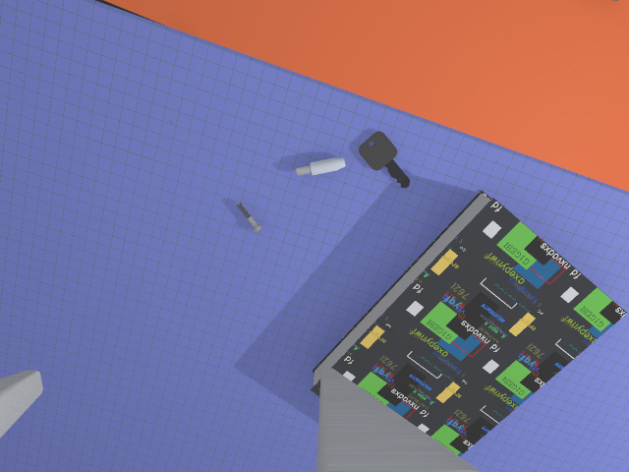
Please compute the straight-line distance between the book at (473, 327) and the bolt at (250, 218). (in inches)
7.3 in
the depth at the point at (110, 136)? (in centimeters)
31.2 cm
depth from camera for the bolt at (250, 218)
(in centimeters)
32.1 cm
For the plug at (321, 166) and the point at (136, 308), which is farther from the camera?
the point at (136, 308)
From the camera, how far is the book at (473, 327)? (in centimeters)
31.7 cm
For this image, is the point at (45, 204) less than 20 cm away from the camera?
no
